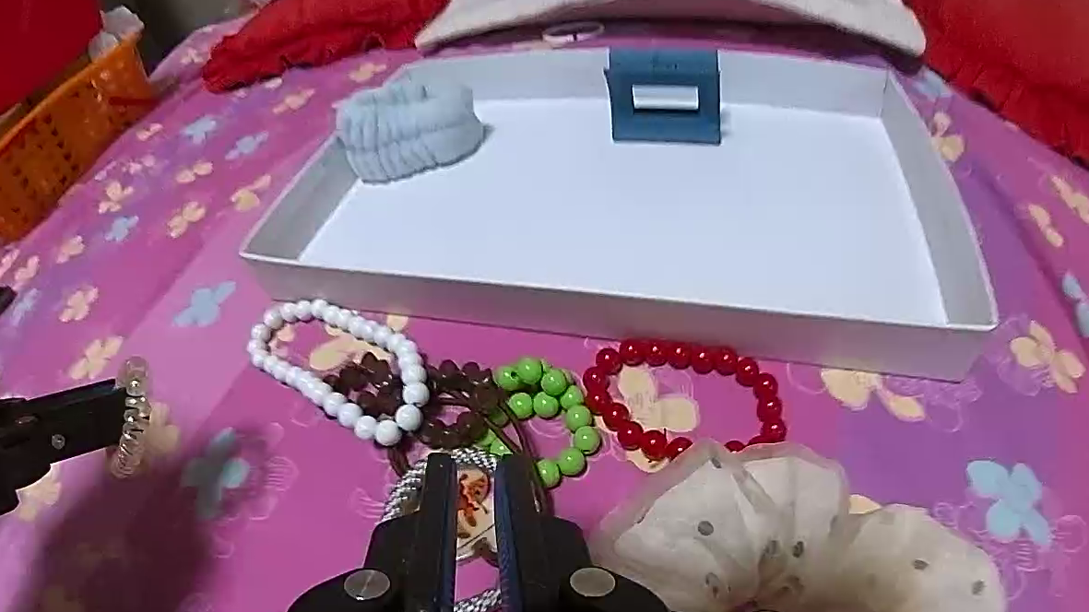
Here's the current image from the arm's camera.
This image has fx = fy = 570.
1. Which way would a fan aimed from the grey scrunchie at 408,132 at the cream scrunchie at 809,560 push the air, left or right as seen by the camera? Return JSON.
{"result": "right"}
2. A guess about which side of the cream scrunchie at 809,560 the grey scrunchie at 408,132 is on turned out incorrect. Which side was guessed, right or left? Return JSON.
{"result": "right"}
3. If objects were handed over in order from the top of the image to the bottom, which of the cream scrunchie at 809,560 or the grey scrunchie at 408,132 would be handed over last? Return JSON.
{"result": "the cream scrunchie"}
